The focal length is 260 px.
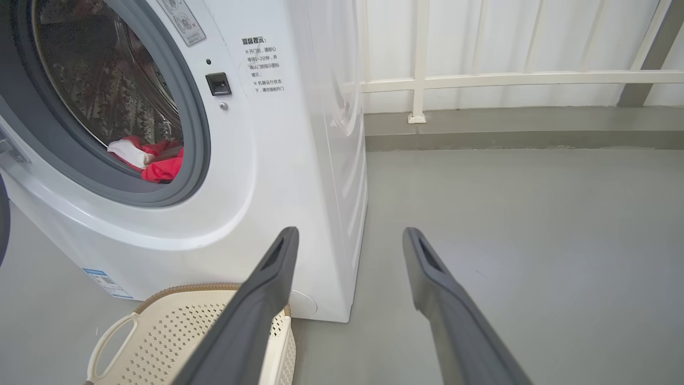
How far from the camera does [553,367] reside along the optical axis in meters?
0.40

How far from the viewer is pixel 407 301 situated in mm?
521

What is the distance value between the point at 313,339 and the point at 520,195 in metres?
0.66

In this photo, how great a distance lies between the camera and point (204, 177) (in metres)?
0.35

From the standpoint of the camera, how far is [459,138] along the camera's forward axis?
3.168 feet

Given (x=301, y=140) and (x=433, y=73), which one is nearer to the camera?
(x=301, y=140)

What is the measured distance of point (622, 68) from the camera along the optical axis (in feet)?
2.97

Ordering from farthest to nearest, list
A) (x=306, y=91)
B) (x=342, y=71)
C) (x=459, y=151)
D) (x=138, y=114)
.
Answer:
1. (x=459, y=151)
2. (x=138, y=114)
3. (x=342, y=71)
4. (x=306, y=91)

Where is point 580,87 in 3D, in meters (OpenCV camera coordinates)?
(0.963, -0.422, 1.020)

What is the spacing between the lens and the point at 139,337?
1.393 ft

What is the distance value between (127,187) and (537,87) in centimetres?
138.9

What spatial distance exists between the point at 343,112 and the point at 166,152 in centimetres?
31.9

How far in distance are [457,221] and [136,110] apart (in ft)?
2.55

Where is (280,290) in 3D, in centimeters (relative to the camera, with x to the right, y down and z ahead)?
(-1.9, 3.0, 8.0)

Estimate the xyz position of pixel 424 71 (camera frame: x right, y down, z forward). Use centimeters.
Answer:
(30.8, -44.8, 96.7)

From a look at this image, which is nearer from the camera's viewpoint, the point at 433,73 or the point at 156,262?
the point at 156,262

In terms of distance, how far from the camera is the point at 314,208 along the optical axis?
0.32 metres

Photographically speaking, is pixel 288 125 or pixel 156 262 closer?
pixel 288 125

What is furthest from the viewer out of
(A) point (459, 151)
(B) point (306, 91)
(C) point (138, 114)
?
(A) point (459, 151)

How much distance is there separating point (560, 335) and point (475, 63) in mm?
923

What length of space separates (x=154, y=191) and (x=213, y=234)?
0.398 ft

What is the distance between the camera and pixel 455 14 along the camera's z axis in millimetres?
916

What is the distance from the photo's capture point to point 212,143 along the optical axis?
1.023ft
